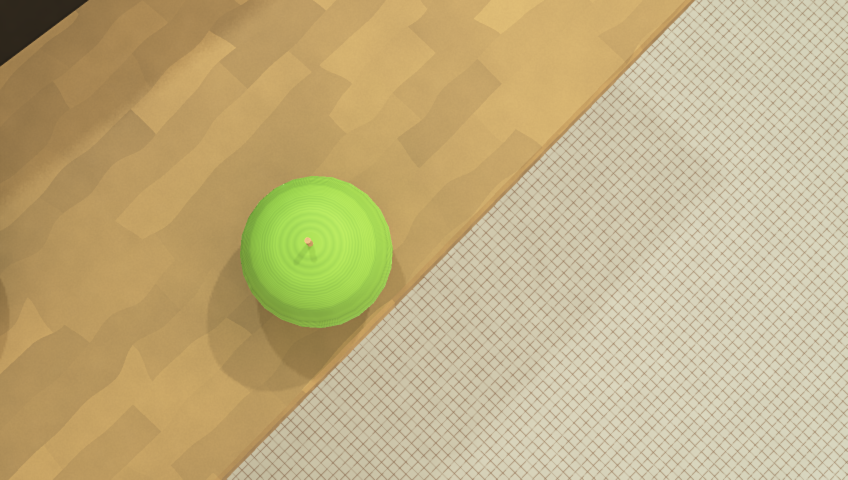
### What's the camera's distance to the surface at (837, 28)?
145 centimeters

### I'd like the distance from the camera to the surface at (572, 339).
139 centimeters

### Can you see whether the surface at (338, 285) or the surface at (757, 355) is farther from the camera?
the surface at (757, 355)

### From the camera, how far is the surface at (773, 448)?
138 centimeters

